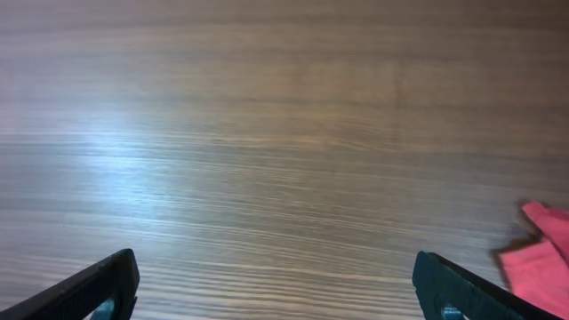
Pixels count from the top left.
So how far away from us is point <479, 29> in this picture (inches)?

12.0 in, roughly.

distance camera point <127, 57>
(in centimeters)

Maybe 34.8 cm.

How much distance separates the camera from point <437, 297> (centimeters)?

Roughly 8.3 cm from the viewpoint.

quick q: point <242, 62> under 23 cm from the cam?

No.

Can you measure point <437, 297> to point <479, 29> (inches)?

Roughly 13.0 in in a straight line.

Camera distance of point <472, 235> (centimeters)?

About 25.9 cm.

